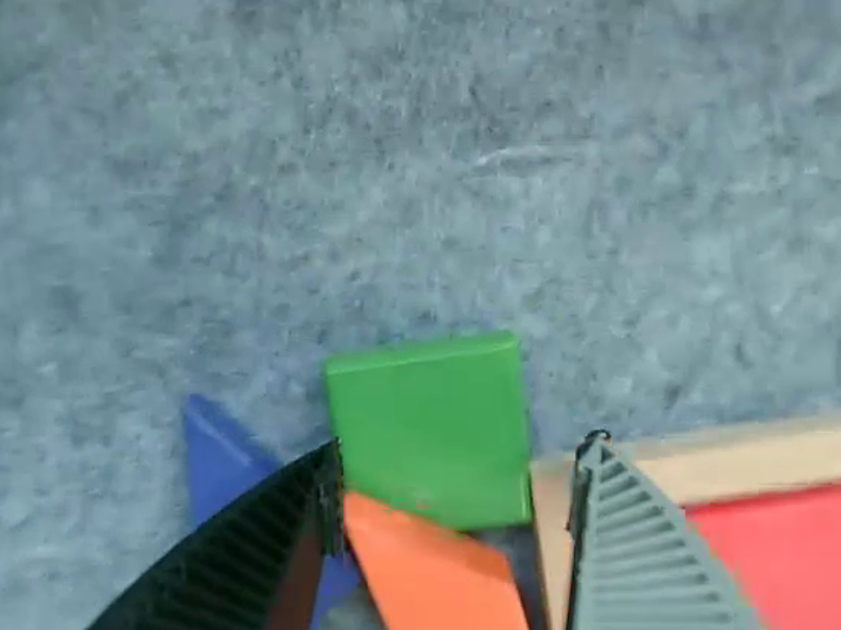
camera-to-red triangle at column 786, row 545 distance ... 0.126 m
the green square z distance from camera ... 0.122 m
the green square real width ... 0.033 m
